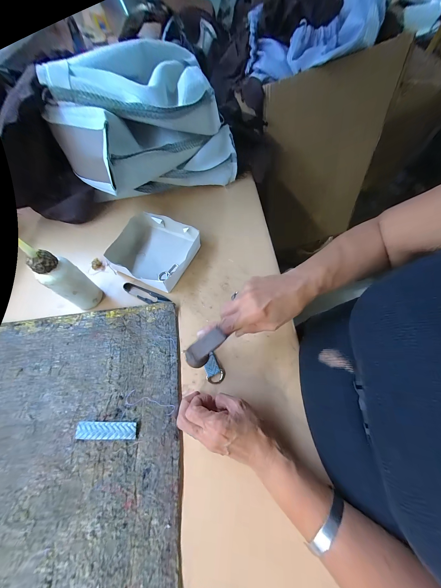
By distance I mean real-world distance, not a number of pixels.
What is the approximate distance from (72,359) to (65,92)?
0.411 meters

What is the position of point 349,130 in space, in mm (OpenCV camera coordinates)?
(472, -595, 709)

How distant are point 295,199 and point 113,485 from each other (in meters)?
1.069

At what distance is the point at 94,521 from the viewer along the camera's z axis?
218mm

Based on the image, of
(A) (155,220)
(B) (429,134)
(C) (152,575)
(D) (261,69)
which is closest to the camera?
(C) (152,575)

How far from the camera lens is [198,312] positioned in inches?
13.51

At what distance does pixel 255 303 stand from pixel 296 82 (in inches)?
28.23

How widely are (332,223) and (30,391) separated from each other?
4.081 feet

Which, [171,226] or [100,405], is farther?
[171,226]

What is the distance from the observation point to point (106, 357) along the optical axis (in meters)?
0.299

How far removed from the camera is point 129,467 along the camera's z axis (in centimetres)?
24.0

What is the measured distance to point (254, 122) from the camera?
0.541m

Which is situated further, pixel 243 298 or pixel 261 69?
pixel 261 69

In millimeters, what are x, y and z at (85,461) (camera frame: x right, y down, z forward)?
(-169, 210, 243)

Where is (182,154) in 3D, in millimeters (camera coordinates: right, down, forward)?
(-81, -295, 410)

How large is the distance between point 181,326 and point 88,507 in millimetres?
234

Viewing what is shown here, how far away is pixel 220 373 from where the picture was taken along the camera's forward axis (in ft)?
0.960

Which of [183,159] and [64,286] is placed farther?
[183,159]

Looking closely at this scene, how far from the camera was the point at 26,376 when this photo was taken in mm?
285

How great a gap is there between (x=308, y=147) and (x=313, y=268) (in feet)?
2.369

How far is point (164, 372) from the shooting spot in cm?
29.2

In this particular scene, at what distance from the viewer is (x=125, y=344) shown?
0.309m

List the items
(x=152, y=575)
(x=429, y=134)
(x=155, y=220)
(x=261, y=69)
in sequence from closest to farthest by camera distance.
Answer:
(x=152, y=575) → (x=155, y=220) → (x=261, y=69) → (x=429, y=134)
